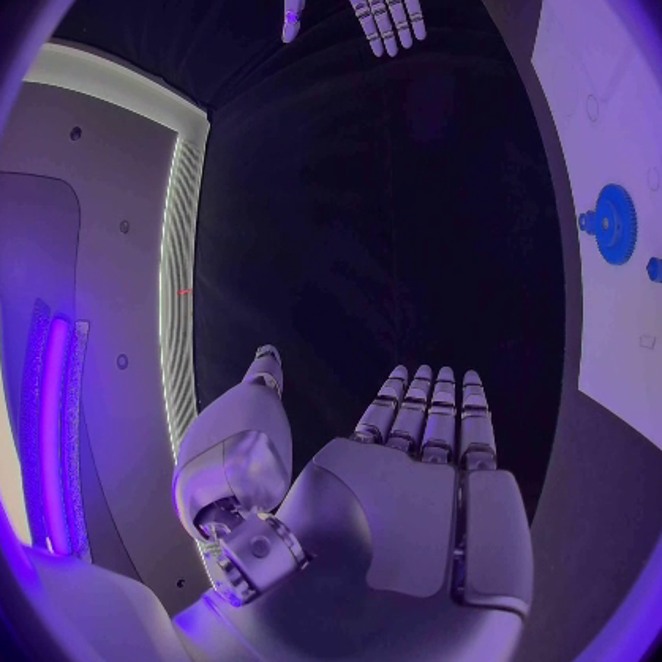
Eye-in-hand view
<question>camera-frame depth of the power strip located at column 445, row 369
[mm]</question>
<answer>not visible</answer>
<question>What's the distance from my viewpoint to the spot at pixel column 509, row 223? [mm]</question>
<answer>391</answer>
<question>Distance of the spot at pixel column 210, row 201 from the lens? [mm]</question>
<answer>1136</answer>
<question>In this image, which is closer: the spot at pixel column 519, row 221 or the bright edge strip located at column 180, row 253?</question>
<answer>spot at pixel column 519, row 221</answer>
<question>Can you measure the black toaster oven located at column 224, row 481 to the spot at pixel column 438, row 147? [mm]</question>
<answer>not in this picture</answer>
